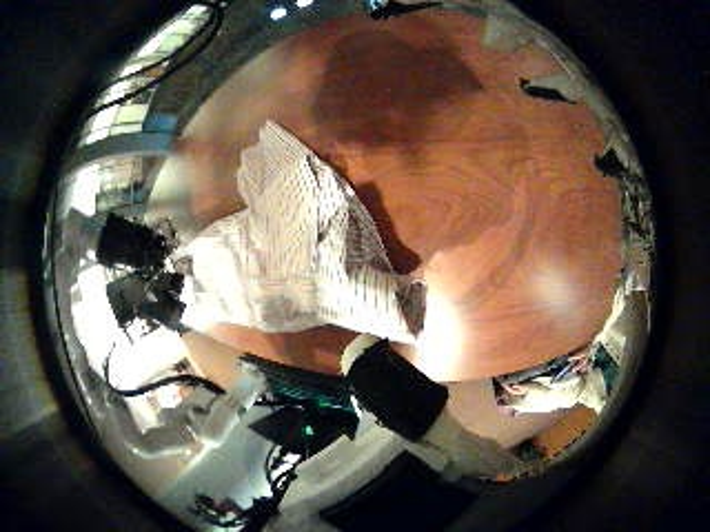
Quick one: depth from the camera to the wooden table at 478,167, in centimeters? 12.6 centimeters
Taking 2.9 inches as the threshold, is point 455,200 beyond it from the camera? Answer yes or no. yes
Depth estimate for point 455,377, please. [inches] 7.7 inches
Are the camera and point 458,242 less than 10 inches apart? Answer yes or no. yes
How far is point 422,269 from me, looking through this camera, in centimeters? 17.4 centimeters
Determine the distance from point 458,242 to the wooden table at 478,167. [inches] 3.2 inches
